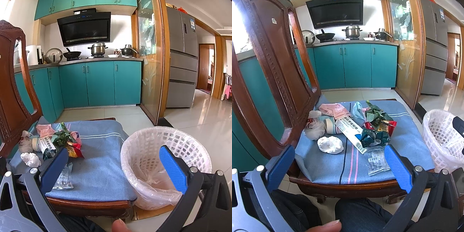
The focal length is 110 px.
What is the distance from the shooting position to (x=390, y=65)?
1504mm

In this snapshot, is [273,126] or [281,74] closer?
[281,74]

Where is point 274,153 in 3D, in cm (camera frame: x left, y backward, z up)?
(14.8, -17.9, -7.7)

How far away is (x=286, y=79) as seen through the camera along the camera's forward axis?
26.3 cm

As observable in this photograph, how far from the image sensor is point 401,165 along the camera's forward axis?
75 millimetres

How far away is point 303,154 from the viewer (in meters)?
0.298

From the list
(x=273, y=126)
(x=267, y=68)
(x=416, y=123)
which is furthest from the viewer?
(x=416, y=123)

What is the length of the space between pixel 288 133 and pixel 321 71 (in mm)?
1518

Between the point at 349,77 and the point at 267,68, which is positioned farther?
the point at 349,77

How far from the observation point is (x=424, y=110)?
3.993 feet

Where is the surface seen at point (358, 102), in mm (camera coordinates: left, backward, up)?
(-39, -407, 50)

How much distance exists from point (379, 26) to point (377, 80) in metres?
1.119

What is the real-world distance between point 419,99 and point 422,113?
468mm

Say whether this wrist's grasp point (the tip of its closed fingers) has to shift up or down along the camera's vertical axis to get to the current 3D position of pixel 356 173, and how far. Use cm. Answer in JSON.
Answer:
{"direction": "down", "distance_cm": 10.8}

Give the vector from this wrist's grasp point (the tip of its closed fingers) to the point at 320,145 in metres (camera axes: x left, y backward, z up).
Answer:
(0.063, -0.156, -0.046)

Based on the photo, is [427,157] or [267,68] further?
[427,157]

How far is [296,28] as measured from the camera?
0.311m

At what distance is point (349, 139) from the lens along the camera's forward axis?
0.324 metres

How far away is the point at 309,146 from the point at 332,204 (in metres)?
0.436

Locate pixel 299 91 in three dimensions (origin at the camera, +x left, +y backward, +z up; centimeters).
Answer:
(15.9, -33.2, 8.2)

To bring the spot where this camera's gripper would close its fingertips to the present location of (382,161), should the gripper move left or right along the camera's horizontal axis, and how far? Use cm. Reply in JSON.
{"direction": "right", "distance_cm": 9.9}

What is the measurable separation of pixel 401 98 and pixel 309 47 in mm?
1497

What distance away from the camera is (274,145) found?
0.594ft

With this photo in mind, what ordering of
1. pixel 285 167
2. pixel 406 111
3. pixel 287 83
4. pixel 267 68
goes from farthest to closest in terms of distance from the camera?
pixel 406 111
pixel 287 83
pixel 267 68
pixel 285 167

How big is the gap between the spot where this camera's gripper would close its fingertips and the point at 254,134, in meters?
0.151

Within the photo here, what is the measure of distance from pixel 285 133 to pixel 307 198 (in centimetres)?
46.9

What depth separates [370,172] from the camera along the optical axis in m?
0.233
